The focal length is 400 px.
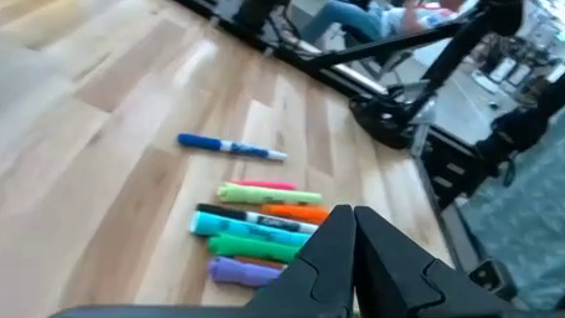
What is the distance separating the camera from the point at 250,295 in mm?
335

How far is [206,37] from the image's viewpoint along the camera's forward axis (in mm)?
685

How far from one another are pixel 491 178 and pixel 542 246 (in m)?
2.018

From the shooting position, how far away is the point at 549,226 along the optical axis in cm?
248.0

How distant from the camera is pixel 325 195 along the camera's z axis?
1.649ft

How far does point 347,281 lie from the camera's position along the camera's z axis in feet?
0.212

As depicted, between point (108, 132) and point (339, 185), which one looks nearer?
point (108, 132)

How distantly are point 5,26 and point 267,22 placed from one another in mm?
437

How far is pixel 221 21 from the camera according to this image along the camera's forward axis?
742mm

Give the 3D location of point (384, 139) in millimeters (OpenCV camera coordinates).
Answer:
(189, -35, 729)

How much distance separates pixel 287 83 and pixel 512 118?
1.777 feet

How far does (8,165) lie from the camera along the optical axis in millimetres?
321

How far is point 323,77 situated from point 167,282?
0.587 m

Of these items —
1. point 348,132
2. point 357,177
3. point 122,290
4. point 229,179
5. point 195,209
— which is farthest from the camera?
point 348,132

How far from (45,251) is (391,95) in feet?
2.194

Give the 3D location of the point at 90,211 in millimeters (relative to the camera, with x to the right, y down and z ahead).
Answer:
(-147, 41, 324)

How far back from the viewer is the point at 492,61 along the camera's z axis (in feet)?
15.603

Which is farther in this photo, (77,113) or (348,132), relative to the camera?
(348,132)

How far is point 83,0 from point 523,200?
296.9cm

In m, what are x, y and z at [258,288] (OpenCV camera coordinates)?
(-0.019, 0.110, 0.343)

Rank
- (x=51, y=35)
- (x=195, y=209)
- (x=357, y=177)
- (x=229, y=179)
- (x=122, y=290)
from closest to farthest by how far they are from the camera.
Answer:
1. (x=122, y=290)
2. (x=195, y=209)
3. (x=229, y=179)
4. (x=51, y=35)
5. (x=357, y=177)

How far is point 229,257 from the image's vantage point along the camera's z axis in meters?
0.348

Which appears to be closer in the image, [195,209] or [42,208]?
[42,208]
